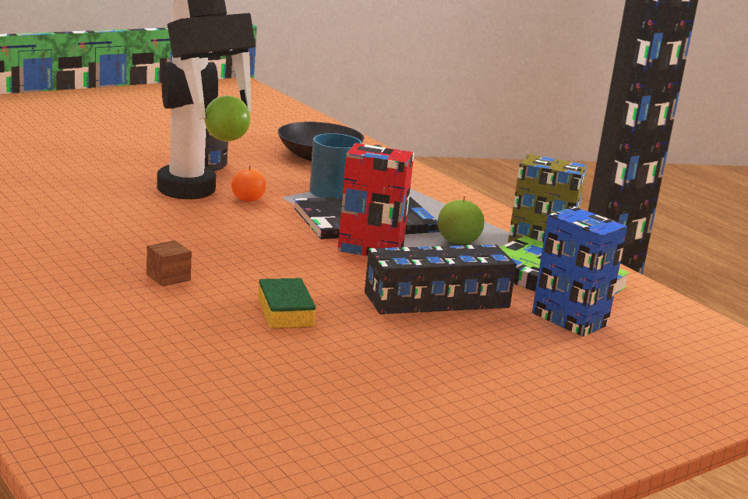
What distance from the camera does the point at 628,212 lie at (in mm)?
3638

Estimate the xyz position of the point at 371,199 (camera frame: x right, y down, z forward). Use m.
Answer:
(-0.004, -0.081, 1.804)

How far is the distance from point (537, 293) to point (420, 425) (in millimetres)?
397

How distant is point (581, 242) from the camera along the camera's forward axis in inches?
63.09

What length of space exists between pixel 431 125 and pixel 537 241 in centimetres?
299.3

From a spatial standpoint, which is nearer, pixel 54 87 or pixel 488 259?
pixel 488 259

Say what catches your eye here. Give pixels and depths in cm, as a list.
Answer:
- box [439,278]: 164.8 cm
- sponge [286,303]: 156.9 cm

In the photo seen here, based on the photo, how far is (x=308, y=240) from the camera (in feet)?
6.174

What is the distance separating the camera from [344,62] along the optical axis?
4663 mm

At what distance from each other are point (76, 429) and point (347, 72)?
11.605 ft

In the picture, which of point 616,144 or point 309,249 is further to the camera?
point 616,144

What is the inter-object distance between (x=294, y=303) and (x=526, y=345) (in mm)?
336

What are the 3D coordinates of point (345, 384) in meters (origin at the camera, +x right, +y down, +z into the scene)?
(-0.037, 0.175, 1.439)

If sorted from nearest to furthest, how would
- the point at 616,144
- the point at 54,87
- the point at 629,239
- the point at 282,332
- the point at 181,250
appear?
the point at 282,332 → the point at 181,250 → the point at 54,87 → the point at 616,144 → the point at 629,239

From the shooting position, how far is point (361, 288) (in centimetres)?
172.3

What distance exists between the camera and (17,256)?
1.711 m

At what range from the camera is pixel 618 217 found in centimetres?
362.5

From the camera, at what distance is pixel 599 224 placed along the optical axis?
161.3 centimetres
